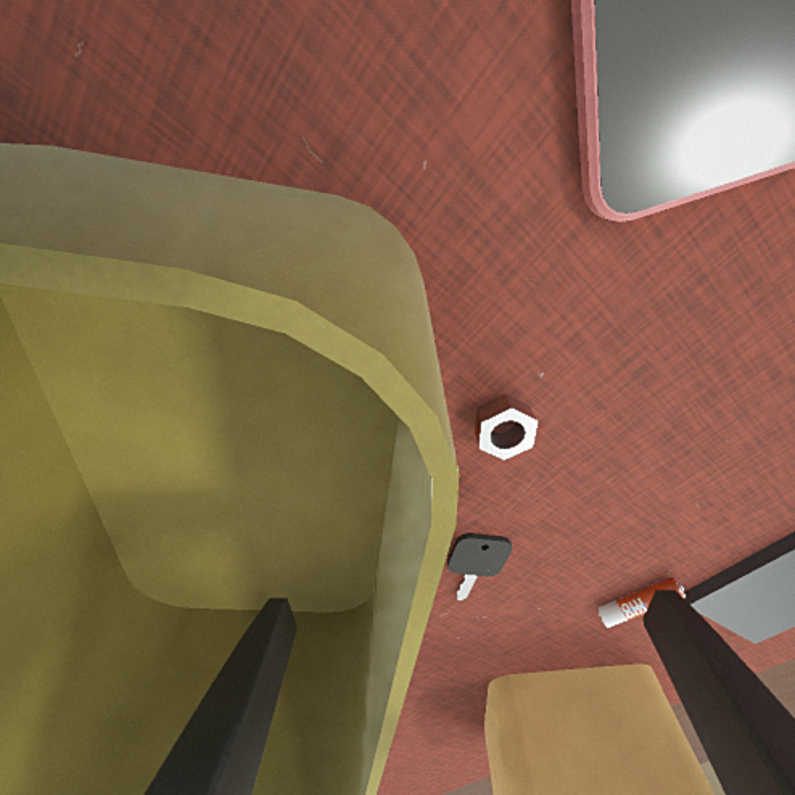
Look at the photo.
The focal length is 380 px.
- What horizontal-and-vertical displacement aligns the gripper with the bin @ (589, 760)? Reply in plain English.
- 8.3 cm right and 18.5 cm down.
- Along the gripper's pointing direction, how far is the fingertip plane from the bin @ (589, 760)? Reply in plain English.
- 2.0 cm along the approach axis.
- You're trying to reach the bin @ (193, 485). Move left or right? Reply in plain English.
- From what I can see, left.
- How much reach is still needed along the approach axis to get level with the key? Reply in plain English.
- Something like 5.5 cm.
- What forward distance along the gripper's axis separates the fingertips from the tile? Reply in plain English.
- 6.1 cm in the pointing direction.
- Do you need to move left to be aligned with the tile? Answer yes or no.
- No
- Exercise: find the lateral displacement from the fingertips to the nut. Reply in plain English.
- It's 1.9 cm right.
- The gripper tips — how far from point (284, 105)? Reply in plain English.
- roughly 13.6 cm
